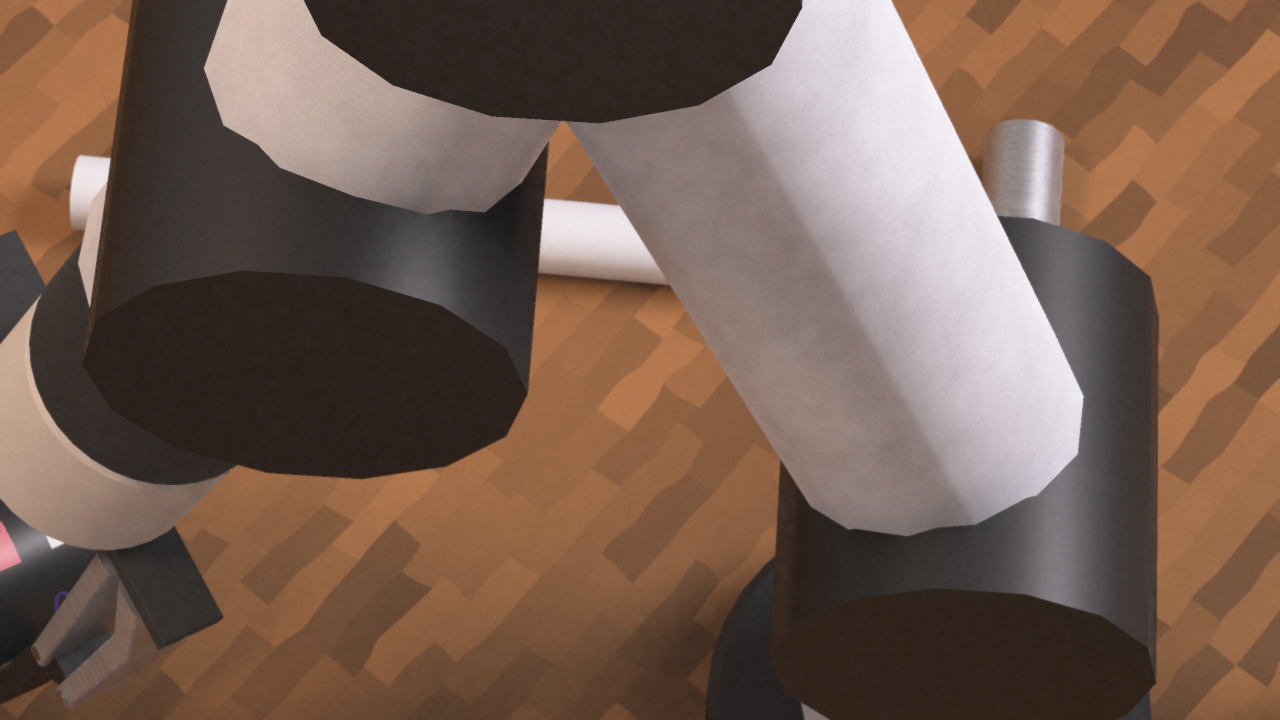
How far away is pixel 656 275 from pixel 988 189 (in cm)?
11.6

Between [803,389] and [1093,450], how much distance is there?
0.398 ft

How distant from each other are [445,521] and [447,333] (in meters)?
0.418

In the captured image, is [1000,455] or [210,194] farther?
[1000,455]

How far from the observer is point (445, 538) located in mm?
1422

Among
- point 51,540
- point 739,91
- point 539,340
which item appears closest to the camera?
point 739,91

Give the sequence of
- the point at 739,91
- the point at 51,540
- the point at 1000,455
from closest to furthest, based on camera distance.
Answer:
the point at 739,91 < the point at 1000,455 < the point at 51,540

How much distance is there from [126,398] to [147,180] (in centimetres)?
6.1

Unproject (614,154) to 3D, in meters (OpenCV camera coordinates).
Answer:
(-0.006, -0.048, 1.005)

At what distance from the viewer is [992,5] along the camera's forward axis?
1521 millimetres

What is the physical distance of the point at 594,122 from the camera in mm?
951

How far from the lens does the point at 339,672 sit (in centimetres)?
139.9

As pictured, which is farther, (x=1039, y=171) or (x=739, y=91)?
(x=1039, y=171)

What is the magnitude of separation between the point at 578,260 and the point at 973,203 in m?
0.380

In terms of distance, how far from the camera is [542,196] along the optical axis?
3.476ft

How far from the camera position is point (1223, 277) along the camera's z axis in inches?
57.92

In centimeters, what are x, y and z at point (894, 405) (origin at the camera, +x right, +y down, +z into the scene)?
(6.5, 1.2, 110.2)

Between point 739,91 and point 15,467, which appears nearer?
point 739,91

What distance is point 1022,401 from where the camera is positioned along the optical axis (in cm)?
113.8

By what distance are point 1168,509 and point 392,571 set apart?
0.256 m

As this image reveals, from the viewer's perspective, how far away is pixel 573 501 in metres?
1.429

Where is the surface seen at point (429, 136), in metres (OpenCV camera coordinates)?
(-0.048, -0.051, 0.980)

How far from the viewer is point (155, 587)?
1.210 metres
